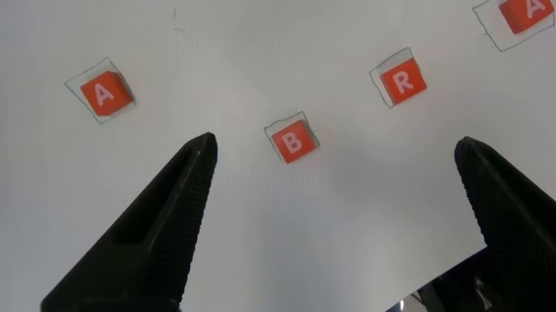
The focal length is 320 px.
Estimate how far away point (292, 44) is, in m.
0.286
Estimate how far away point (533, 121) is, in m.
0.292
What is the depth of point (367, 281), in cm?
31.4
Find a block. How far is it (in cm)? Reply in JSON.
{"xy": [105, 93], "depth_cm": 27.9}
